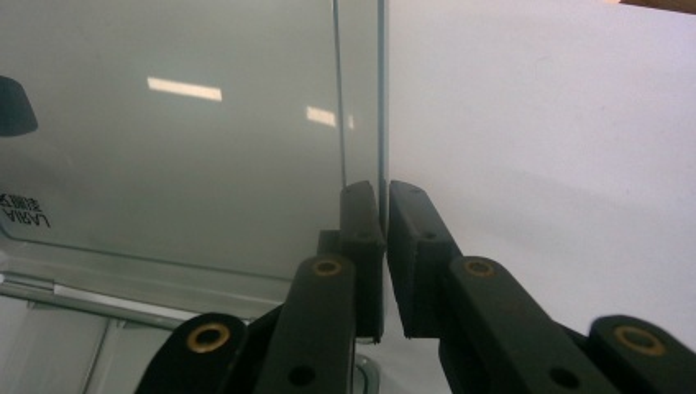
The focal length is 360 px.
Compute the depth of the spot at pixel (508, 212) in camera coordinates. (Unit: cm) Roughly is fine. 16 cm
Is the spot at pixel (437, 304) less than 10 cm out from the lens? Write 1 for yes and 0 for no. 1
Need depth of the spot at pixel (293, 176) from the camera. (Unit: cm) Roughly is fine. 15 cm
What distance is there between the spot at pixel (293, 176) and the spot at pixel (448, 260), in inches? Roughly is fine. 4 in
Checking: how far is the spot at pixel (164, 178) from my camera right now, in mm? 158 mm
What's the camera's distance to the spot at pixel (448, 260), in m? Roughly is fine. 0.08 m
